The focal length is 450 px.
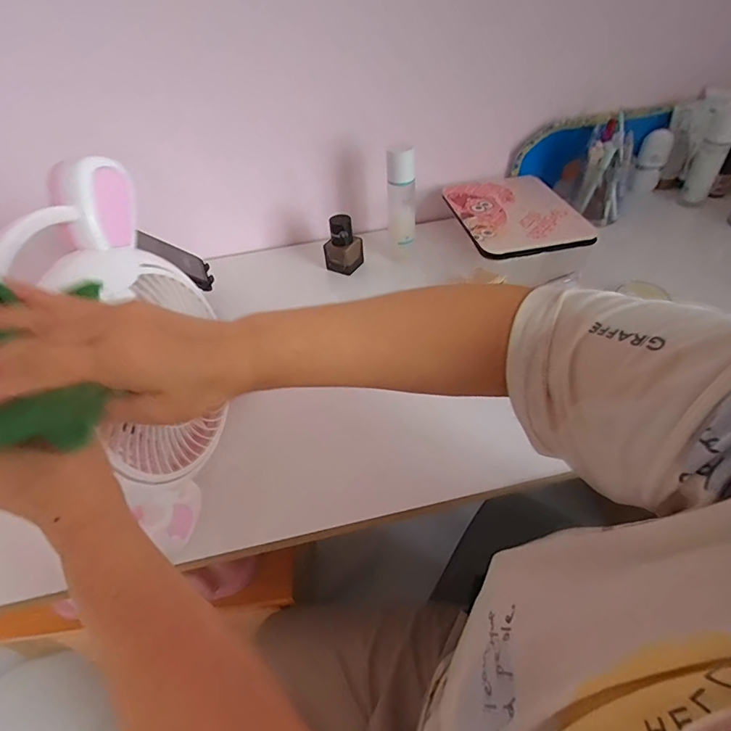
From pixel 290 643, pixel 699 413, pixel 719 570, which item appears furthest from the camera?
pixel 290 643

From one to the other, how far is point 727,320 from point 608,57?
70.9cm

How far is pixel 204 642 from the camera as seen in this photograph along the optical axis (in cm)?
25.6

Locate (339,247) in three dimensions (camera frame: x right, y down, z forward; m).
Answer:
(-0.041, -0.184, 0.698)

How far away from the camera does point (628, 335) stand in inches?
9.88

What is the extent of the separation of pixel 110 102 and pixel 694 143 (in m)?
1.007

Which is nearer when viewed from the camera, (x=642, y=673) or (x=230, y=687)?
(x=642, y=673)

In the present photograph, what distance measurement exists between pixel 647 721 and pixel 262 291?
2.256 ft

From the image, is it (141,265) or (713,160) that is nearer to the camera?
(141,265)

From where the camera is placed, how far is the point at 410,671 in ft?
1.691

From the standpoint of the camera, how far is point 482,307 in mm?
302

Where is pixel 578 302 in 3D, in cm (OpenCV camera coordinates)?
(13.9, -4.2, 29.2)

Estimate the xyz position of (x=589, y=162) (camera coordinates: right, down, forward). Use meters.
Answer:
(0.367, -0.331, 0.728)

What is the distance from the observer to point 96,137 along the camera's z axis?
861mm

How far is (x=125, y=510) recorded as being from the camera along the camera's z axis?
11.31 inches

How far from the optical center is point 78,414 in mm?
238

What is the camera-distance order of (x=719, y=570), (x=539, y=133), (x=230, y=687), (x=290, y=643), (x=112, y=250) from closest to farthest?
1. (x=719, y=570)
2. (x=230, y=687)
3. (x=112, y=250)
4. (x=290, y=643)
5. (x=539, y=133)

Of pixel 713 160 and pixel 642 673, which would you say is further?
pixel 713 160

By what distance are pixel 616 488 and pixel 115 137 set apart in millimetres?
993

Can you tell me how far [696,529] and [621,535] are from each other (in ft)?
0.166

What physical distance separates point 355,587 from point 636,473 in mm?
485

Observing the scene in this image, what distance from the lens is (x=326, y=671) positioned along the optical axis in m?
0.576

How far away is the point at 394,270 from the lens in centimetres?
73.8
